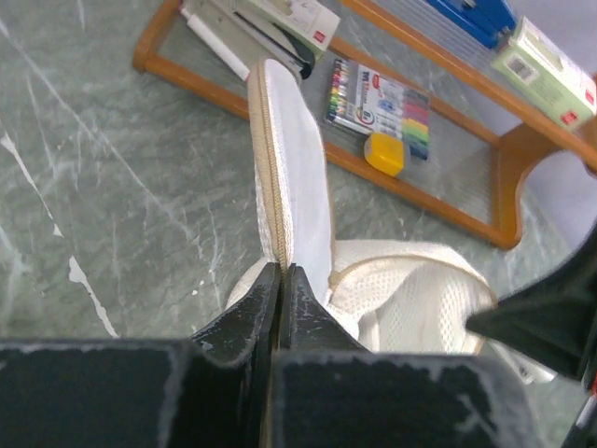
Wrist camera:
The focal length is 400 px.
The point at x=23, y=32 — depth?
14.4 in
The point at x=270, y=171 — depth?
5.5 in
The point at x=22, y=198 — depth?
12.4 in
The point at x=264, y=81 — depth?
5.7 in
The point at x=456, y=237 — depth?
20.1 in
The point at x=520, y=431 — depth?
1.2 in
